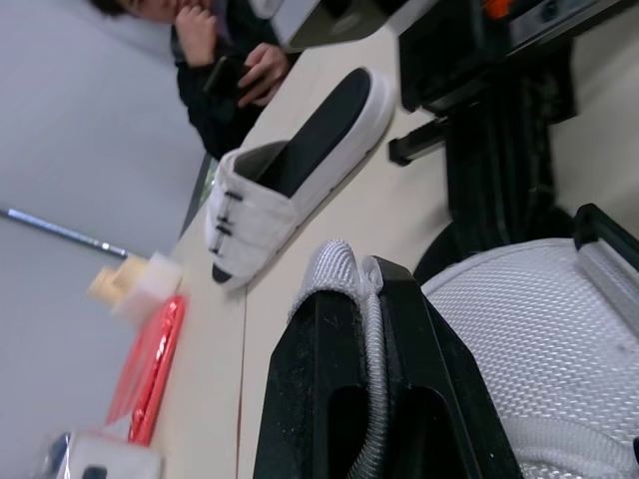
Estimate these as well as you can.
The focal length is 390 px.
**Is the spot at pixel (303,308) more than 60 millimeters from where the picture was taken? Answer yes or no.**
Yes

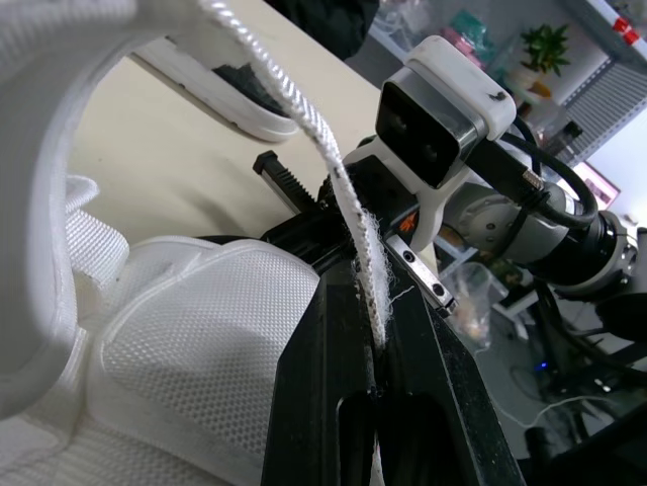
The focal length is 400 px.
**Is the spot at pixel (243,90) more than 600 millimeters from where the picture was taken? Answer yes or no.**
No

